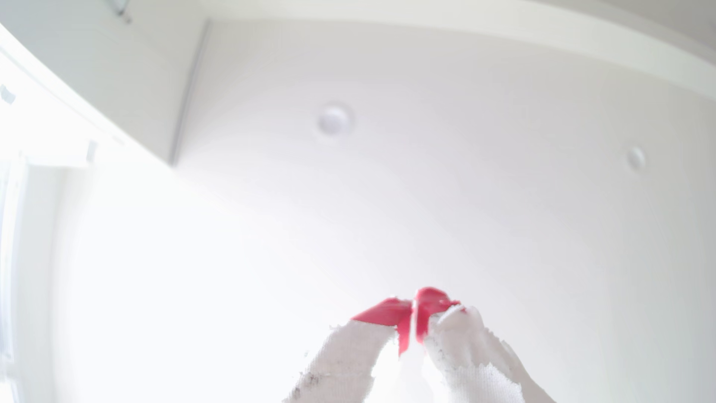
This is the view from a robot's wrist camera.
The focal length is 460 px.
Operator: Estimate depth: the spot at <593, 298>.
Robot: 56.6 cm
Operator: Give me the depth of the spot at <313, 317>.
Robot: 55.7 cm
Operator: What's the length of the vector from the spot at <286, 325> to the spot at <593, 298>?
Robot: 41.5 cm
